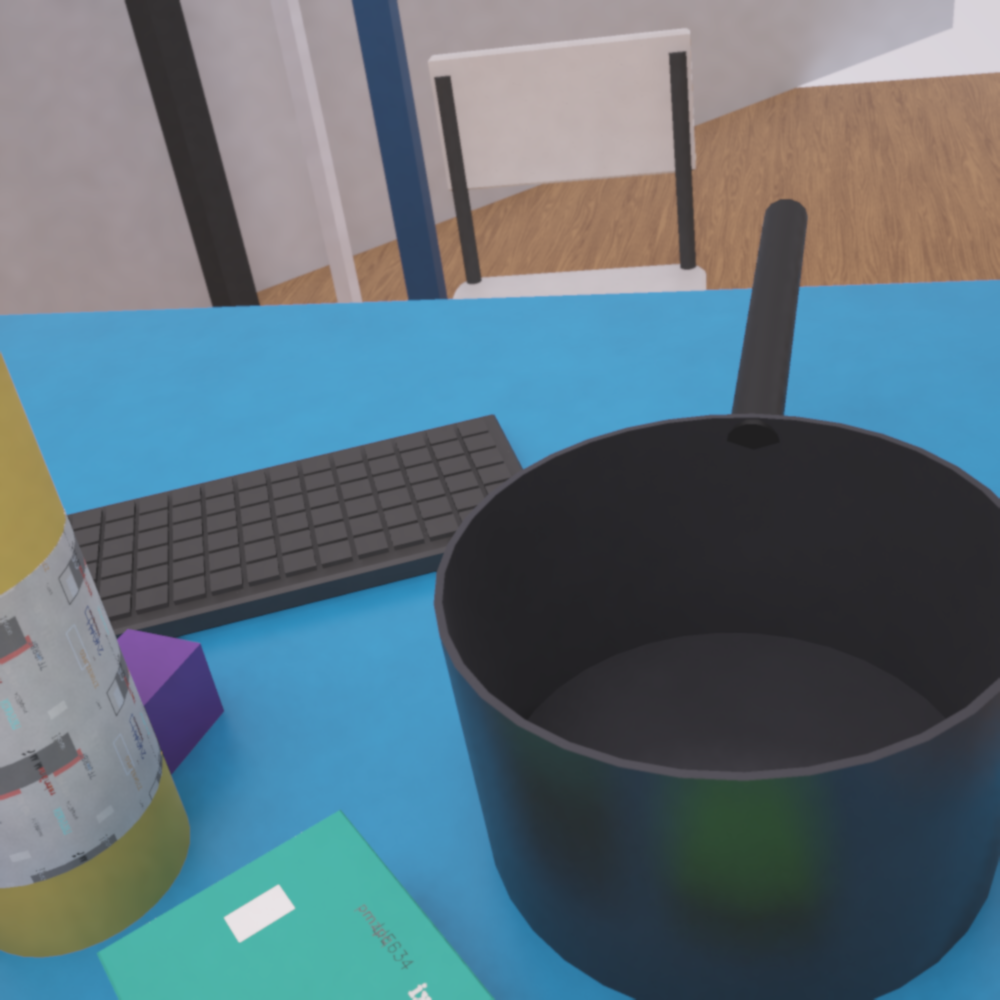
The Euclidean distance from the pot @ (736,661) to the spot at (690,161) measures 156.3 cm.
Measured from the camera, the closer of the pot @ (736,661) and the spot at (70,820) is the spot at (70,820).
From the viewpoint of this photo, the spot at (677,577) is 52.2 cm away.
